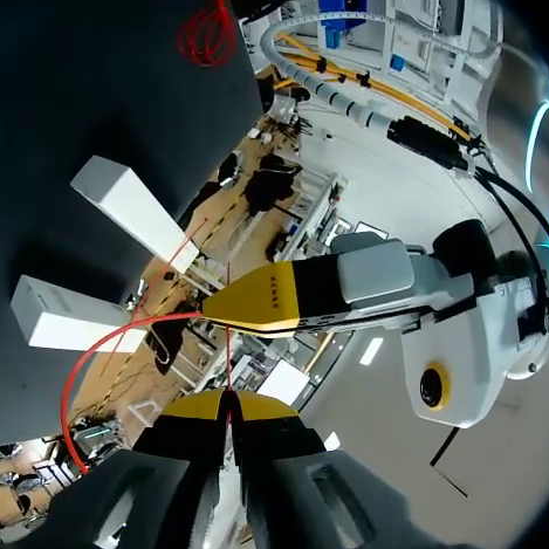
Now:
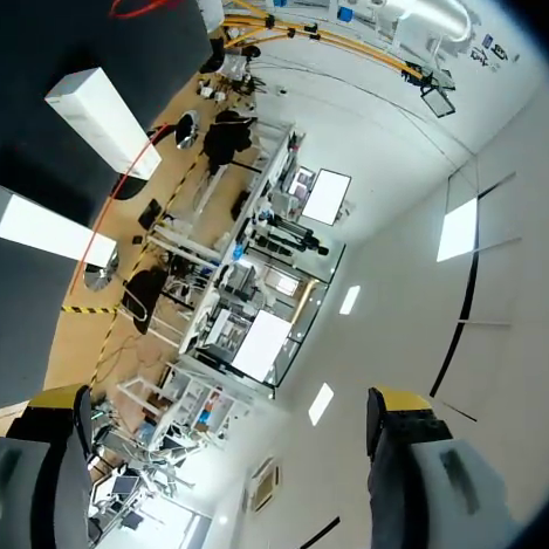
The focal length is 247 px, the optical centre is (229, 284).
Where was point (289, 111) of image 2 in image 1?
[334, 158]
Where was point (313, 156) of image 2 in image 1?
[353, 206]
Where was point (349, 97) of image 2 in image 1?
[394, 149]
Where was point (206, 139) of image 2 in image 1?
[248, 185]
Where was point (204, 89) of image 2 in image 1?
[251, 130]
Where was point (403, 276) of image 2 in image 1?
hidden
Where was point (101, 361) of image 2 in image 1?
[116, 383]
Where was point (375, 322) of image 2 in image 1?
[392, 380]
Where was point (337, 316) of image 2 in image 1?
[357, 366]
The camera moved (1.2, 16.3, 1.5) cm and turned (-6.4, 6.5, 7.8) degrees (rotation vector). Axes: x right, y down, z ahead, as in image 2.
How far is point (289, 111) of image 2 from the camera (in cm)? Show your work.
In image 1: (334, 158)
Lens distortion: too large to triangulate
Estimated depth ≈ 247.2 cm
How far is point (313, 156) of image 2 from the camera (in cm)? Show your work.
In image 1: (353, 206)
Lens distortion: too large to triangulate
Estimated depth ≈ 317.1 cm
